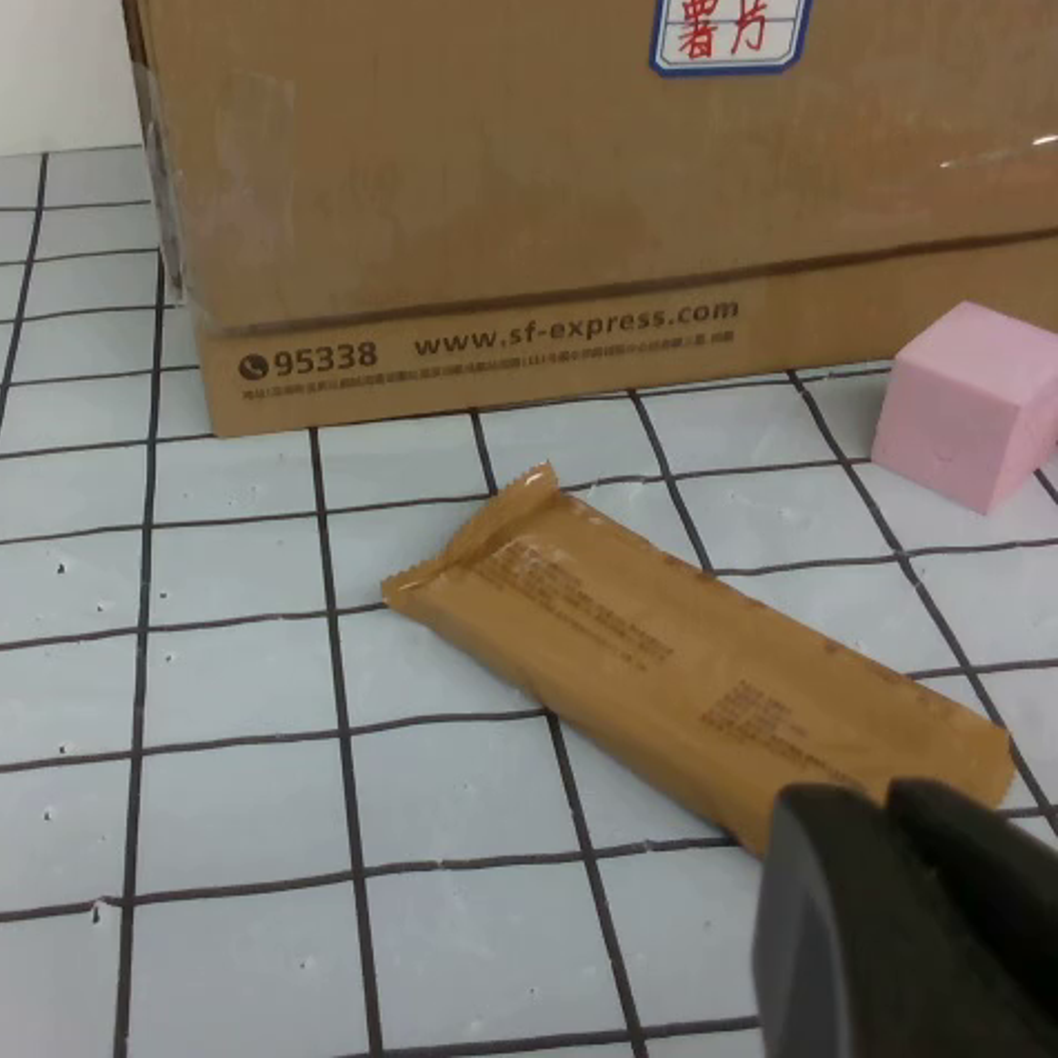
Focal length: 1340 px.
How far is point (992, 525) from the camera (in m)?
0.36
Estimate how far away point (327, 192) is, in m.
0.35
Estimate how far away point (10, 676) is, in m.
0.34
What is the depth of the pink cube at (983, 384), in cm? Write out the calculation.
True size ≈ 5.1 cm
Edge pixels: (942, 494), (1009, 317)
Size in pixels = sqrt((1009 - 942)^2 + (494 - 317)^2) = 189 px
Distance from the camera = focal length * true size / size in pixels = 1340 * 5.1 / 189 = 36.2 cm
